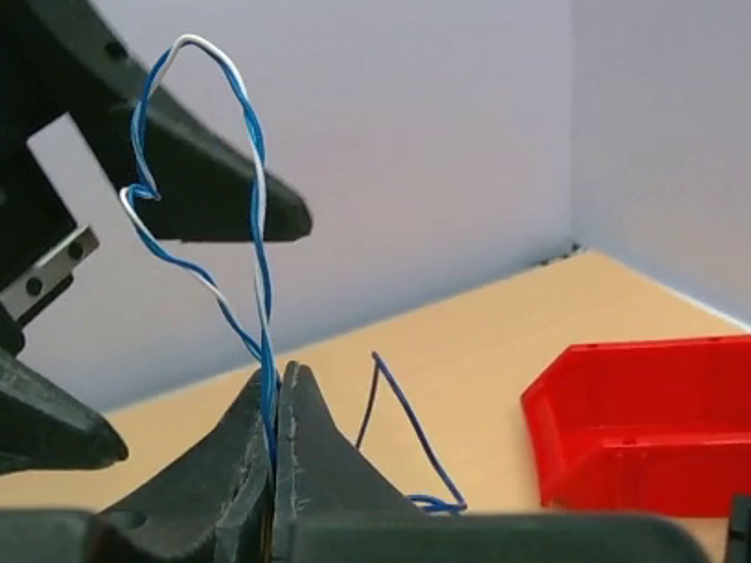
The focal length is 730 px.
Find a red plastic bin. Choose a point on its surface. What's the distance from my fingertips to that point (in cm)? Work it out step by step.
Where the fingertips would meet: pixel (283, 384), depth ≈ 14.9 cm
Red plastic bin: pixel (687, 396), depth ≈ 56.3 cm
Ahead = object depth − fingertip depth = 56.3 − 14.9 = 41.4 cm
Right of the fingertips ≈ 30.0 cm
Down from the fingertips ≈ 6.3 cm
Distance = √(ahead² + right² + down²) = √(41.4² + 30.0² + 6.3²) = 51.5 cm
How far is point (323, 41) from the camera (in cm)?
70.4
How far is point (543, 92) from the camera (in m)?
0.81
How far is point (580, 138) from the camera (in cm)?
83.5
